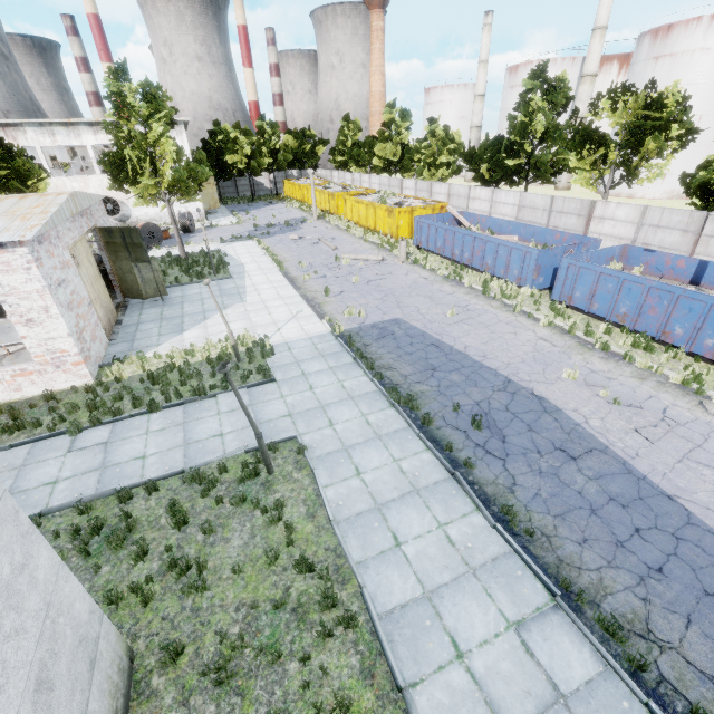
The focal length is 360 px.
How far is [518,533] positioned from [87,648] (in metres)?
7.32

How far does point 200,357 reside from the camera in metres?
13.9

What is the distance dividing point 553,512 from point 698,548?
8.37 ft

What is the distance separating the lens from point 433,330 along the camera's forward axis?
1545cm

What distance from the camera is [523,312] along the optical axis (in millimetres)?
16703

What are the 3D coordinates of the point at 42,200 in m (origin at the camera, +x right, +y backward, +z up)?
(-12.01, -13.65, 5.99)

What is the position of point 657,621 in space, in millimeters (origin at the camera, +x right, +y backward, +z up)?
(4958, -5887, -4369)

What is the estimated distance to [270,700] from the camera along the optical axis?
5262mm

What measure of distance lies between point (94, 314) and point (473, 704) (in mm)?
17044

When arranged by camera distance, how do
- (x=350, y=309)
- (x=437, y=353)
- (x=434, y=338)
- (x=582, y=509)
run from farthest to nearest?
(x=350, y=309), (x=434, y=338), (x=437, y=353), (x=582, y=509)

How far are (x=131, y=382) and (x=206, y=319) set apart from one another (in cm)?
535

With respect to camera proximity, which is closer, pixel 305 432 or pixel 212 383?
pixel 305 432

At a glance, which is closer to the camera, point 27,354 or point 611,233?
point 27,354

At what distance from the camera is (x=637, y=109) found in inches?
854

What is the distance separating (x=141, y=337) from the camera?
15875mm

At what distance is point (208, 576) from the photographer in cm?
683

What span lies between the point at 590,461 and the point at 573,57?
69.0 meters

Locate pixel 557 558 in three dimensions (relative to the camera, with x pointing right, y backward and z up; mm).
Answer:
(3867, -6895, -3889)

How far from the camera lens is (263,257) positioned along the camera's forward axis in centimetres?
2705

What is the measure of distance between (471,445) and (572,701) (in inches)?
200

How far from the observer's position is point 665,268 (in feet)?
54.2

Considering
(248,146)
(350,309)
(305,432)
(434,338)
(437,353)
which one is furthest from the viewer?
(248,146)
